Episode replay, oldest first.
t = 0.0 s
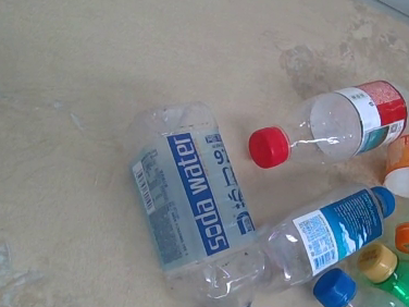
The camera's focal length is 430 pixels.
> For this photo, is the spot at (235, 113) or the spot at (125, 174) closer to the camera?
spot at (125, 174)
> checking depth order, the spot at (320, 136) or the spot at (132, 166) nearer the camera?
spot at (132, 166)
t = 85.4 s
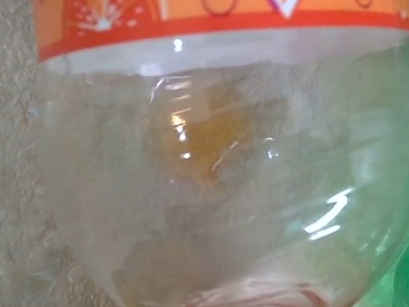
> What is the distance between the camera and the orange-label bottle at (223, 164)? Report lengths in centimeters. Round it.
6
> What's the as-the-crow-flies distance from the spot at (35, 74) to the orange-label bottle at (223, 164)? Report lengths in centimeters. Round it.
6
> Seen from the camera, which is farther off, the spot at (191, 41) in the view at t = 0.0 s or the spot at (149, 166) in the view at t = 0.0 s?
spot at (191, 41) in the view at t = 0.0 s
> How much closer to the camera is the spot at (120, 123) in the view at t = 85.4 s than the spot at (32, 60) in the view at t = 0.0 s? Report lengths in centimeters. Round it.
25
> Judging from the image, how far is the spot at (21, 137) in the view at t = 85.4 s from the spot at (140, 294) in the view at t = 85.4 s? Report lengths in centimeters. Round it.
5
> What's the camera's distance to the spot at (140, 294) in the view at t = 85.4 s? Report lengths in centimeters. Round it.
6
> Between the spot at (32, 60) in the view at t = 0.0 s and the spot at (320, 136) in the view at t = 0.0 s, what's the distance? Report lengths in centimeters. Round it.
22
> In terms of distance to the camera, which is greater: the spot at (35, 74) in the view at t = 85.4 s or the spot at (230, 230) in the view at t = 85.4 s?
spot at (35, 74) in the view at t = 85.4 s
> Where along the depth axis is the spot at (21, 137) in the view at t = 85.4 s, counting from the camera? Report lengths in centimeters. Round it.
10
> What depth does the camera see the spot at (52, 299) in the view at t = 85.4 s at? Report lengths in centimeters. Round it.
10
